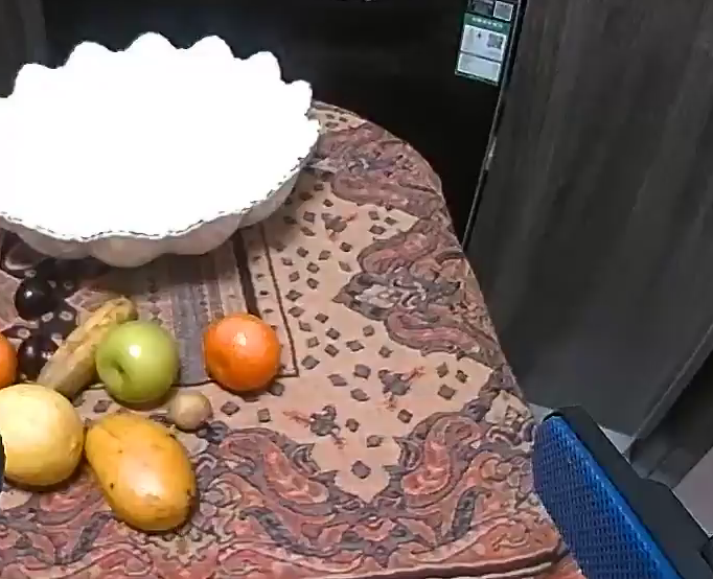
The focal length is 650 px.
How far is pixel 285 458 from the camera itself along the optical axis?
355 millimetres

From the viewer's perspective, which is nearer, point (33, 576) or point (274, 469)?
point (33, 576)

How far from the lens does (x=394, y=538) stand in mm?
324

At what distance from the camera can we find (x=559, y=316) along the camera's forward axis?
2.521 ft

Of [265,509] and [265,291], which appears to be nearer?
[265,509]

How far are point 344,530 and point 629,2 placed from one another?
481 mm

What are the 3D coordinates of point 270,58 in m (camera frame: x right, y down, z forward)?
(-0.073, -0.204, 0.540)

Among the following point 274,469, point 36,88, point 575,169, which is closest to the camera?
point 274,469

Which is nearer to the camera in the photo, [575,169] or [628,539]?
[628,539]

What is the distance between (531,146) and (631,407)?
419 millimetres

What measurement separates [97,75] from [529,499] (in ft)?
1.65

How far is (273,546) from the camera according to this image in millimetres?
316

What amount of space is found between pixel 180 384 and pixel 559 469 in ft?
1.02

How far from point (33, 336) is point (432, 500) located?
258mm

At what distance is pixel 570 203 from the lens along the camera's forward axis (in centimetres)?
65.8

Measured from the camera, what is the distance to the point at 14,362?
350mm

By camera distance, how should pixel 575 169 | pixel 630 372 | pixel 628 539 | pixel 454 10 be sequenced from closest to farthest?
pixel 628 539
pixel 454 10
pixel 575 169
pixel 630 372

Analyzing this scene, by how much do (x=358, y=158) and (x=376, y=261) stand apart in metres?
0.13

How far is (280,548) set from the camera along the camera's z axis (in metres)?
0.32

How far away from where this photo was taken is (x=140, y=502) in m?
0.29

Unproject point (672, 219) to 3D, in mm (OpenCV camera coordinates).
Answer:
(336, -65, 623)

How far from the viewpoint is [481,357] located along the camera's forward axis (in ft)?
1.37

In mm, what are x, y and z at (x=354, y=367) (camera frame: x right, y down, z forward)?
(0, 49, 405)
